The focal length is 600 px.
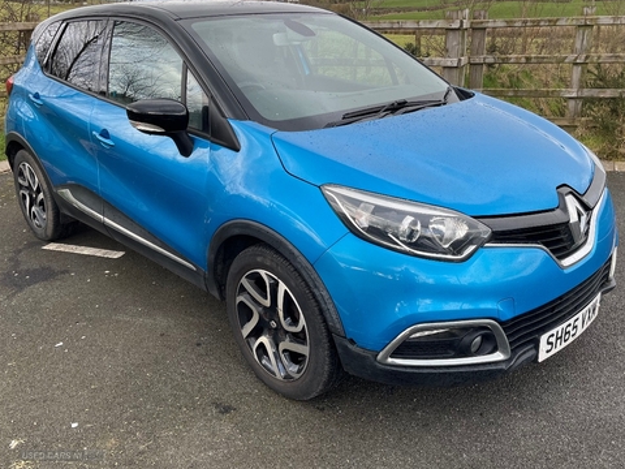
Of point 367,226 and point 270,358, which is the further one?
point 270,358

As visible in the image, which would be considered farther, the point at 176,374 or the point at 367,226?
the point at 176,374

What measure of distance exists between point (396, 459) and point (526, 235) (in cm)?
100

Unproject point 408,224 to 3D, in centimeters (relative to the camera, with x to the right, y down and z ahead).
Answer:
(34, -4, 216)

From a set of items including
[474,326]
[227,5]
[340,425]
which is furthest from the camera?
[227,5]

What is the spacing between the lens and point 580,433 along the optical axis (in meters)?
2.41

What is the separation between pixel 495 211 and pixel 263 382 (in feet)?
4.32

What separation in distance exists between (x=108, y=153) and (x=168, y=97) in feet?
1.82

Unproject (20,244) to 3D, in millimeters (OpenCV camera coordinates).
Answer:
(-2153, 71, 4525)

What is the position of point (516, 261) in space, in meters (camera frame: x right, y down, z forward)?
(0.73, 0.10, 2.15)

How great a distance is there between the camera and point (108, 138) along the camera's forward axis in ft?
10.7

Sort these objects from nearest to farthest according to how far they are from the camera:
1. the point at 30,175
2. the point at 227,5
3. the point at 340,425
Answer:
the point at 340,425 < the point at 227,5 < the point at 30,175

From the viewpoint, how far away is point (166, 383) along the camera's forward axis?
285 cm

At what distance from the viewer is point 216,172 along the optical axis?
2.65 m

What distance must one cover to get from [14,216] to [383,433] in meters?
3.92

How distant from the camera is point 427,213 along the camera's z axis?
2.16m

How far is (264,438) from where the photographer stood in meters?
2.47

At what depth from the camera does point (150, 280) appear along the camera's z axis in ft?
12.7

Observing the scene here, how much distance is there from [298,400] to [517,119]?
1747mm

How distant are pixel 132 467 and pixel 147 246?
49.4 inches

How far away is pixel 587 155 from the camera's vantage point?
9.56 ft

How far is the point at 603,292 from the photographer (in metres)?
2.64

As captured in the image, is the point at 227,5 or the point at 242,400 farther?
the point at 227,5
